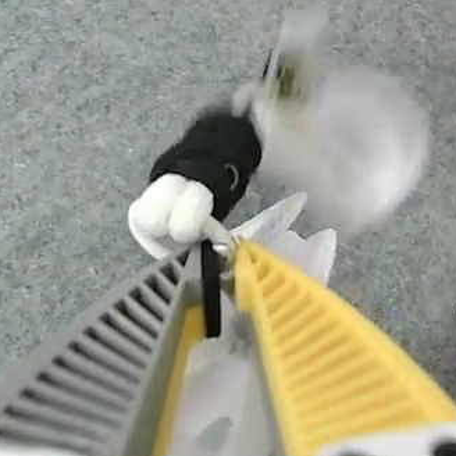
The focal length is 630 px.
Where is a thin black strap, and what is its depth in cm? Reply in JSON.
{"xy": [212, 306], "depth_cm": 12.4}
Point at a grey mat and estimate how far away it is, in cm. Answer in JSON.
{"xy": [27, 42], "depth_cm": 38.8}
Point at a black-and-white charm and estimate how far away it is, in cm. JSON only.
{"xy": [209, 161], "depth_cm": 14.4}
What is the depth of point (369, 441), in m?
0.075
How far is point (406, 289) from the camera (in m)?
0.352
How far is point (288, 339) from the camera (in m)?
0.103
